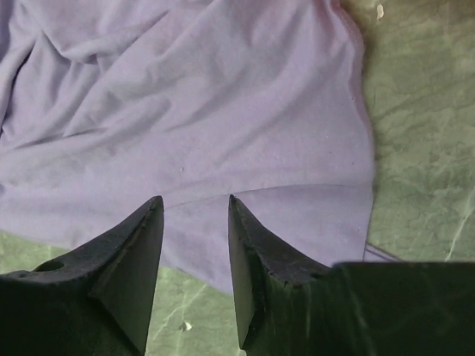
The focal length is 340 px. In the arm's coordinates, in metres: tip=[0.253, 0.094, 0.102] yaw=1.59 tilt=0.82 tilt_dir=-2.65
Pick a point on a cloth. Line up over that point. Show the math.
Cloth: at (97, 87)
Spot straight below the gripper: (260, 170)
Gap right in the image ≈ -0.117 m
Gap up in the image ≈ 0.058 m
Image right, in the arm's axes = (cos(yaw), sin(yaw)) = (cos(1.59), sin(1.59)) = (-0.019, 1.000)
Image up, in the arm's axes = (-sin(yaw), cos(yaw)) = (-1.000, -0.019)
Move = gap right × image right + gap up × image up = -0.117 × (-0.019, 1.000) + 0.058 × (-1.000, -0.019) = (-0.056, -0.118) m
New position = tip + move = (0.253, 0.094) + (-0.056, -0.118) = (0.197, -0.024) m
Distance to move = √((-0.056)² + (-0.118)²) = 0.131 m
Lined up before the move (within 0.02 m)? 0.131 ≥ 0.02, so no
